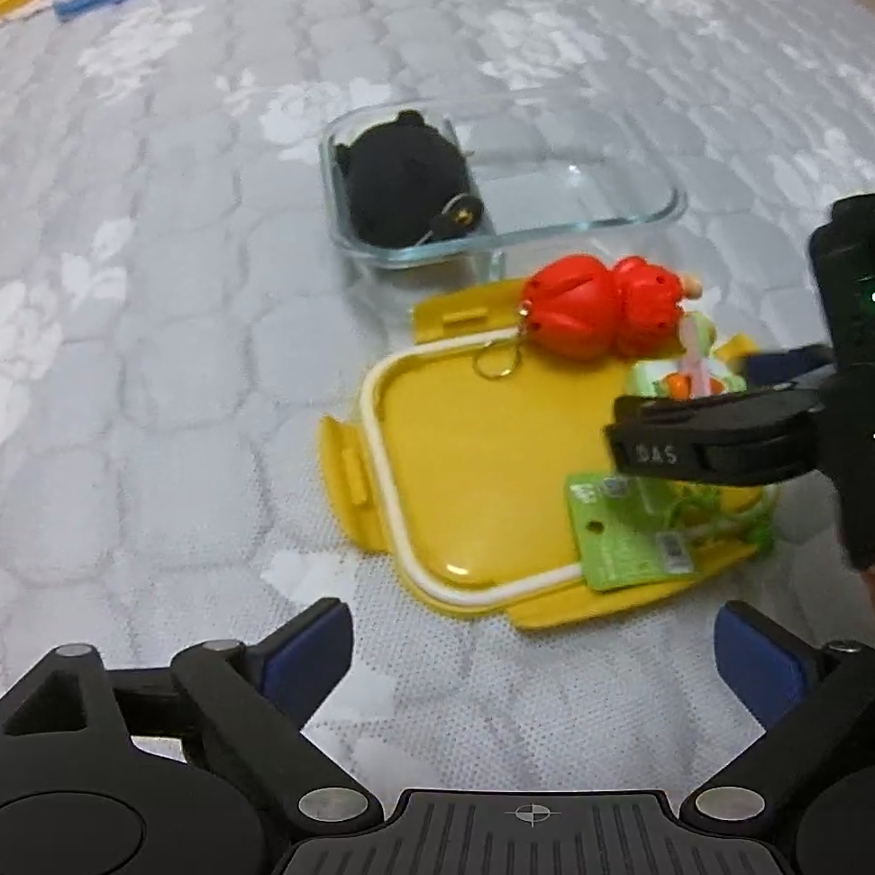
<question>In an unmirrored copy of the camera image, which side of the red toy @ (587,308) would the black plush toy @ (406,182) appear on: left or right?</question>
<answer>left</answer>
<question>If this shot were displayed mirrored, like a selfie preview, is the black plush toy @ (406,182) on the left or right of the red toy @ (587,308)?</question>
<answer>right</answer>
